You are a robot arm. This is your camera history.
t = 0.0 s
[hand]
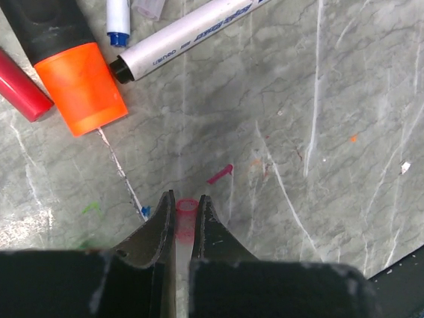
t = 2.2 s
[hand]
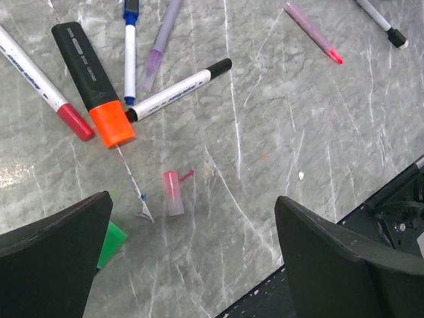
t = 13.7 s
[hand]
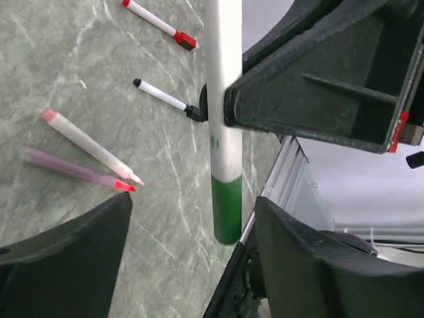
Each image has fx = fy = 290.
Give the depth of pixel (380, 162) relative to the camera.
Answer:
I'd estimate 0.551 meters.
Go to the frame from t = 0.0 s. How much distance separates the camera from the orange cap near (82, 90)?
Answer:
Close to 0.120 meters.
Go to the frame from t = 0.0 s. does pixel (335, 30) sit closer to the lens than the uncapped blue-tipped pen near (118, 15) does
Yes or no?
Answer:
No.
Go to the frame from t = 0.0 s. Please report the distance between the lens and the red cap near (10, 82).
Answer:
I'd estimate 0.115 meters.
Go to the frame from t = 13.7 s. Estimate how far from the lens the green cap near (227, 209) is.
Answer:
0.115 meters, roughly.
